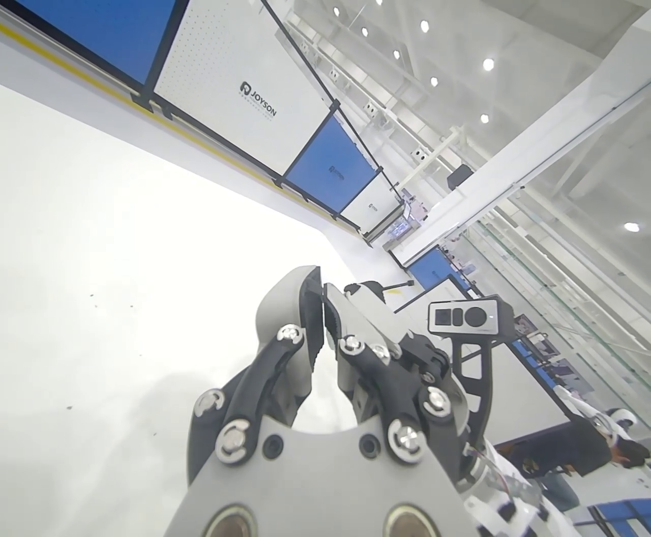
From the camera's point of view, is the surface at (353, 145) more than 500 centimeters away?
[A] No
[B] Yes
[A] No
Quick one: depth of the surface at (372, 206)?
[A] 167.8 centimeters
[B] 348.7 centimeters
[B] 348.7 centimeters
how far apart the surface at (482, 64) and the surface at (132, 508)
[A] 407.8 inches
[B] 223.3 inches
[B] 223.3 inches
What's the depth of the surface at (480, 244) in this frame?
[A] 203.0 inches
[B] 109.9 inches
[A] 203.0 inches
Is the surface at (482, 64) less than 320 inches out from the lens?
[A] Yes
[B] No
[A] Yes
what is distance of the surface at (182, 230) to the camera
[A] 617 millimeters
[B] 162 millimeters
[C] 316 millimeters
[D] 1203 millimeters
[C] 316 millimeters
